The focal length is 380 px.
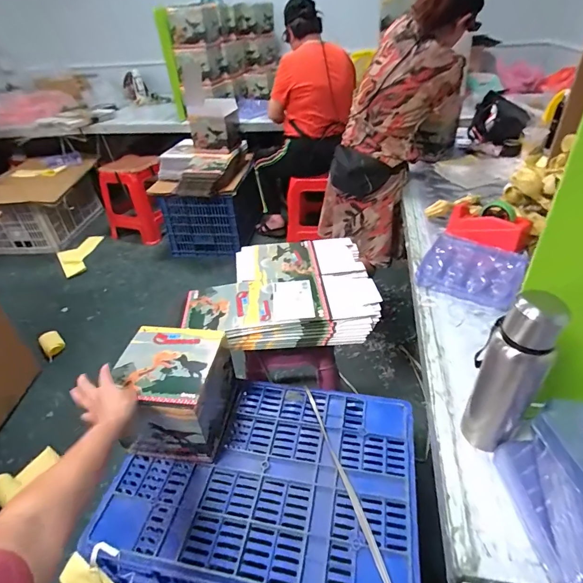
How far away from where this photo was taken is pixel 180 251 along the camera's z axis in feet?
7.56

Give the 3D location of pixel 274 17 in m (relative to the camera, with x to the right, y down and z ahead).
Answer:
(-0.107, -1.709, 2.344)

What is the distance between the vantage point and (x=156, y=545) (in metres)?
0.74

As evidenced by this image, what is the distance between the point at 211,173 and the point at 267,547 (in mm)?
1705

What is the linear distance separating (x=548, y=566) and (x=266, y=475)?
52.9cm

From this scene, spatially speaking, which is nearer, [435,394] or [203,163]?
[435,394]

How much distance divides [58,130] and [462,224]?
2.41 meters

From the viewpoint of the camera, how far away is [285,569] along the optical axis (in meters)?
0.69

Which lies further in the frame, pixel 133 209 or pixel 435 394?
pixel 133 209

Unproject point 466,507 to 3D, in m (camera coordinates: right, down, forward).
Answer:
(0.252, 0.311, 0.543)

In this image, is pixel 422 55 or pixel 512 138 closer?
pixel 422 55

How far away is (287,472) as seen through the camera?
33.31 inches

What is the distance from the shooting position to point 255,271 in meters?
1.20

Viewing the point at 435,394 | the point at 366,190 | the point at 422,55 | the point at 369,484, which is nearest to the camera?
the point at 435,394

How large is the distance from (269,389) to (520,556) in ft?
2.12

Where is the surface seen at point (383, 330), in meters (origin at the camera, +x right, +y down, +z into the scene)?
(0.429, 0.182, 1.758)

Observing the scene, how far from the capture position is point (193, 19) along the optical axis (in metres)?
1.86

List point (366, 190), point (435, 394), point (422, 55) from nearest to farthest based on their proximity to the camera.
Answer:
point (435, 394) < point (422, 55) < point (366, 190)

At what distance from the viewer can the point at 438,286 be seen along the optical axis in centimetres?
92.8

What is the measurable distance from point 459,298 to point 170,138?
6.920 feet

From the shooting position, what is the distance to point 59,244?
7.963ft

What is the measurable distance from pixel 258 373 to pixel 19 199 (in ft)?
6.41

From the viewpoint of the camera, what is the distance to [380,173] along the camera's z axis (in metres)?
1.37
